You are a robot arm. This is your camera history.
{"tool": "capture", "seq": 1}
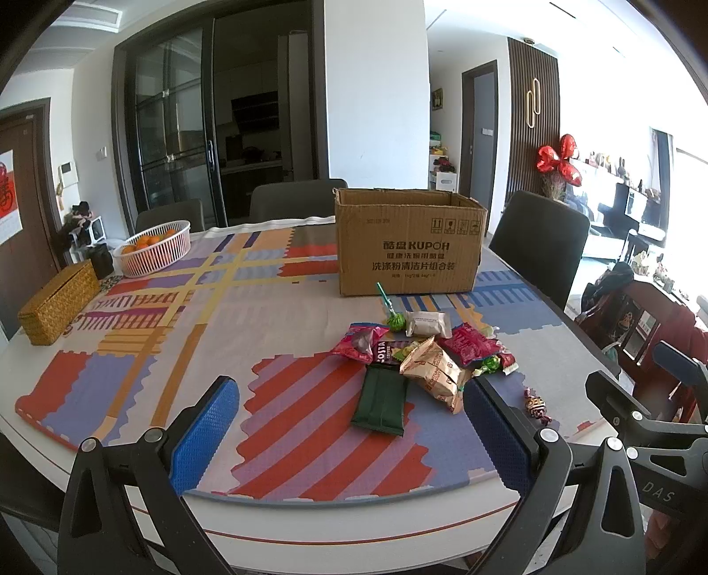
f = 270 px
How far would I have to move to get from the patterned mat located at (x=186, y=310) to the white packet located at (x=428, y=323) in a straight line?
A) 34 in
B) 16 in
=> B)
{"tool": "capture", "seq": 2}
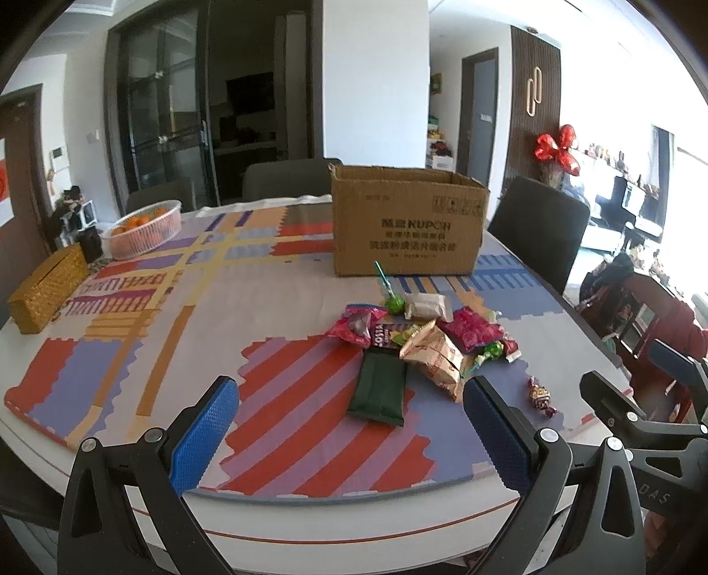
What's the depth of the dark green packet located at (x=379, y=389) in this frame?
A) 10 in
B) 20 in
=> A)
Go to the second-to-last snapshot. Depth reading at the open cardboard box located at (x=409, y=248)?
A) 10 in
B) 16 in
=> B)
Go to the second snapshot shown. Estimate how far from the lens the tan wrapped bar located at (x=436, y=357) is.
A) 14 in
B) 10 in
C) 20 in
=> B)
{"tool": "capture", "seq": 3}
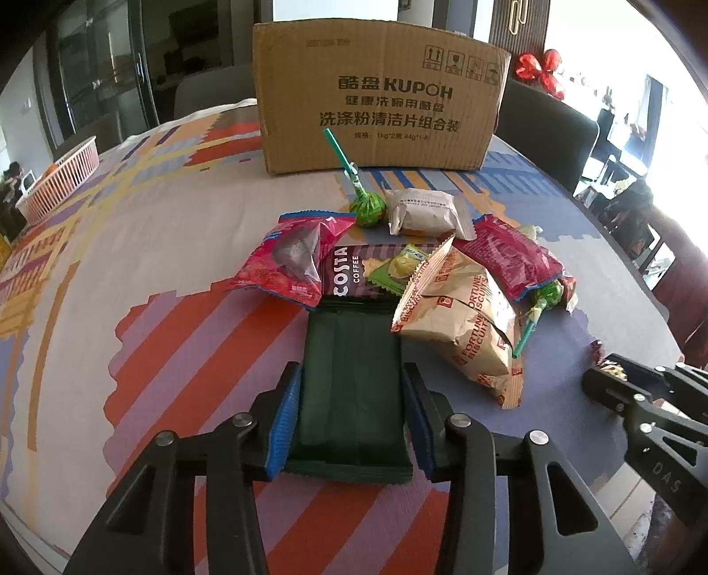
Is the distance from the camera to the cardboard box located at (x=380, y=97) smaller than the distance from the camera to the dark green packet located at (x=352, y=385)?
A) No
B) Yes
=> A)
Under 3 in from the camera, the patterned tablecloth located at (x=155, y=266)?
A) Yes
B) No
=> B)
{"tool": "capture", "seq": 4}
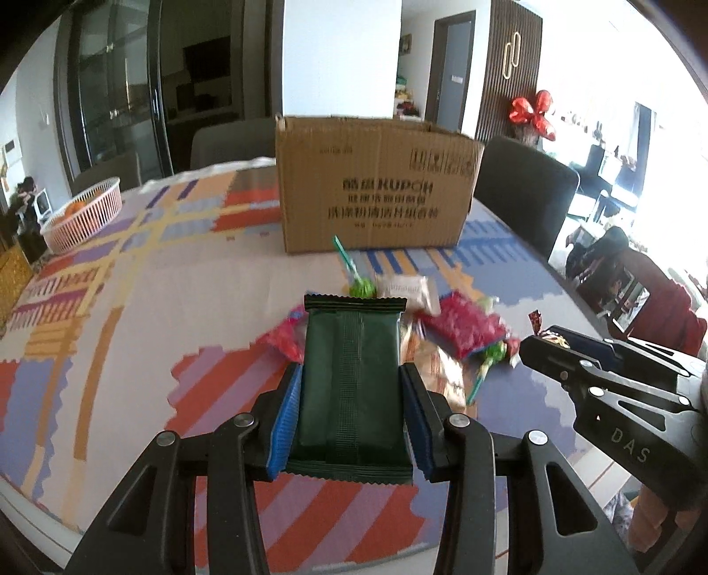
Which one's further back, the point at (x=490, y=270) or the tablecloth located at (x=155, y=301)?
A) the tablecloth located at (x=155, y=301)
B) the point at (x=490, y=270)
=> B)
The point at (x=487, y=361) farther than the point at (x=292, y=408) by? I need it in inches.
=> 5 in
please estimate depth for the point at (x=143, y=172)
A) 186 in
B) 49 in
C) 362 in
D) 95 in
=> B)
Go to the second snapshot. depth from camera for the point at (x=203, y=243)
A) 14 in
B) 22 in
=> B)
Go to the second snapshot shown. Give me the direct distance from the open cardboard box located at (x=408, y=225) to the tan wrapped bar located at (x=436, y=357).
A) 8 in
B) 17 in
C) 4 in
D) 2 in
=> A)
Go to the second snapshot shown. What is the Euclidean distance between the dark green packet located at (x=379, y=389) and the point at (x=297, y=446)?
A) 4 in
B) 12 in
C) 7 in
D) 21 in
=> A)
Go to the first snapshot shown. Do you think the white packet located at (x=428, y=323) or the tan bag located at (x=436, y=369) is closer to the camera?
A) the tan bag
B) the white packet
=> A)
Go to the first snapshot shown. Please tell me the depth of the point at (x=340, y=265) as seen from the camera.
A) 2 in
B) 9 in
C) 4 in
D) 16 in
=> D)
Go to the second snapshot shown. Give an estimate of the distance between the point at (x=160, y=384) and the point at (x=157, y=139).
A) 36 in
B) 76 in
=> B)
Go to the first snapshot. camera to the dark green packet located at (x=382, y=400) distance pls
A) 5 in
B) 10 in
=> B)
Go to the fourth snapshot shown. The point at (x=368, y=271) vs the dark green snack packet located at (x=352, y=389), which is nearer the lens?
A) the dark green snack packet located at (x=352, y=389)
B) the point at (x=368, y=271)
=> A)
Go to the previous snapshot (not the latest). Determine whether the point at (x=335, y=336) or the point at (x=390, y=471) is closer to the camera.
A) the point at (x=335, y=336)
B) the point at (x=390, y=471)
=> B)
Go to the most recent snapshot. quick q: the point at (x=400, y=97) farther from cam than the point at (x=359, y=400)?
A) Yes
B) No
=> A)
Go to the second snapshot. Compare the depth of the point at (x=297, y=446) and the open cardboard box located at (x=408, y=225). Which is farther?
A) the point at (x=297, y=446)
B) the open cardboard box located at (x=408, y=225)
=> B)
